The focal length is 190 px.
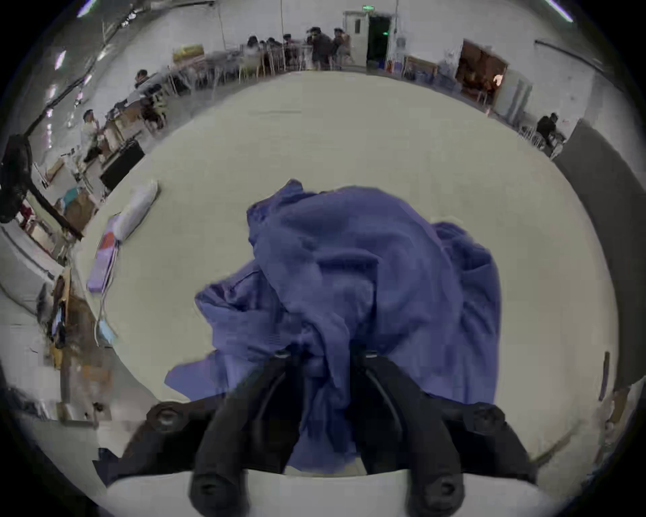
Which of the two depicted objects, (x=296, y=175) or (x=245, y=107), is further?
(x=245, y=107)

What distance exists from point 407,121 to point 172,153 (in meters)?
0.545

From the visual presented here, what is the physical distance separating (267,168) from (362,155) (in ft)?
0.467

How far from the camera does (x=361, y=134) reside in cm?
29.5

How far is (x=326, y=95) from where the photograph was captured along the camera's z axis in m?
0.419

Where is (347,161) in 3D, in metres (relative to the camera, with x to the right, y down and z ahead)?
(0.035, -0.141, 0.251)

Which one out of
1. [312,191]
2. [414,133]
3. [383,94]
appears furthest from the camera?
[383,94]

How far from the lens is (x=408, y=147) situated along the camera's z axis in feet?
0.921

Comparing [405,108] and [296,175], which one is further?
[405,108]

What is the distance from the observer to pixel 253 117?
345 millimetres

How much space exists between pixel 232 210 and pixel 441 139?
1.429 ft

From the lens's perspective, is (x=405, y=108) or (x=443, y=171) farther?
(x=405, y=108)

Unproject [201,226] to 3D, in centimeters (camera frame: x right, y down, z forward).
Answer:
(-14.8, -4.0, 20.0)

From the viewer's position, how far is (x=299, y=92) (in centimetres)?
43.8

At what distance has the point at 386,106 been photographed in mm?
393

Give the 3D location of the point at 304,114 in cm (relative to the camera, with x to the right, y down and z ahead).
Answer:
(-4.1, -31.6, 34.0)

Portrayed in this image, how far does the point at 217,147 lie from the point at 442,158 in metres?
0.416

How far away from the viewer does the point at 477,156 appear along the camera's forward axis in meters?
0.301

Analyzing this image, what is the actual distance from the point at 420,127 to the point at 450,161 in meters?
0.144

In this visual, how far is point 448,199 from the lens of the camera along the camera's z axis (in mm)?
223

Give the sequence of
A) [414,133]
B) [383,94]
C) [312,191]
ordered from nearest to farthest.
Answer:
[312,191] < [414,133] < [383,94]

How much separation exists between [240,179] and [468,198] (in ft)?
1.096

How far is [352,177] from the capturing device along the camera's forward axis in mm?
234
